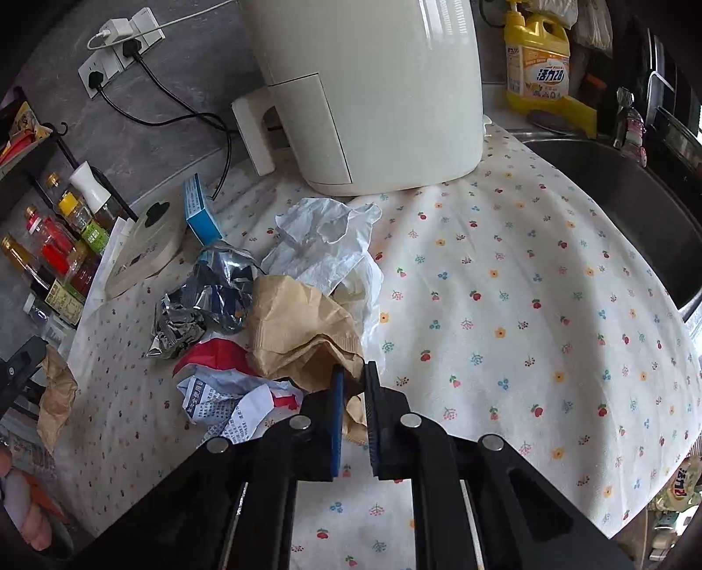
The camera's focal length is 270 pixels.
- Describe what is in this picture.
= A black gripper reaches toward crumpled paper, foil and plastic on a patterned cloth, with a large white appliance behind them and a sink to the right.
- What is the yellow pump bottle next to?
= The yellow pump bottle is next to the sink.
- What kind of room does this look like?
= A kitchen
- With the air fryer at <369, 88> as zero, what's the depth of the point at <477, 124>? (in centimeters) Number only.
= 3.8
